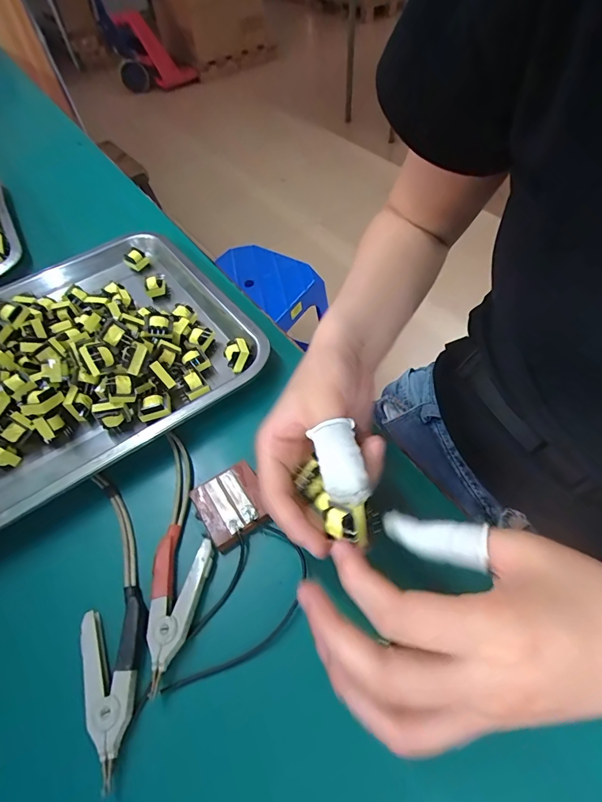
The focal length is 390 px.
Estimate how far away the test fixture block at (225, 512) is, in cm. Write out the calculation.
Edge pixels: (197, 515), (257, 479)
Real span ≈ 5.1 cm
Span in the image = √((257 − 197)² + (515 − 479)²) = 70 px
Depth = focal length × real span ÷ span in the image = 390 × 5.1 ÷ 70 = 28.4 cm
